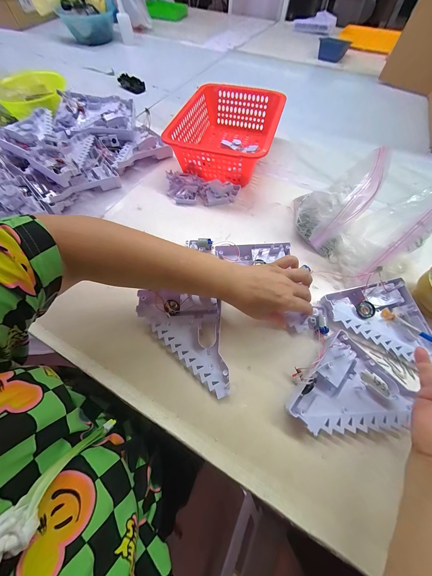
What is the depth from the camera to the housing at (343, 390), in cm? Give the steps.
Edge pixels: (323, 353), (408, 426)
Physical span parallel to the image plane ≈ 14.7 cm
Span in pixels = √((408 - 323)² + (426 - 353)²) = 112 px
Focal length ≈ 210 px
Distance from the camera = focal length × physical span / span in pixels = 210 × 14.7 / 112 = 27.6 cm
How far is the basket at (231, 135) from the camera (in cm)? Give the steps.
Edge pixels: (237, 85), (205, 181)
Physical span parallel to the image plane ≈ 25.1 cm
Span in pixels = √((237 - 205)² + (181 - 85)²) = 101 px
Distance from the camera = focal length × physical span / span in pixels = 210 × 25.1 / 101 = 52.2 cm
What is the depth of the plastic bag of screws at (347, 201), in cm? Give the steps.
Edge pixels: (382, 146), (304, 241)
Physical span parallel to the image plane ≈ 21.1 cm
Span in pixels = √((382 - 304)² + (241 - 146)²) = 123 px
Distance from the camera = focal length × physical span / span in pixels = 210 × 21.1 / 123 = 36.0 cm
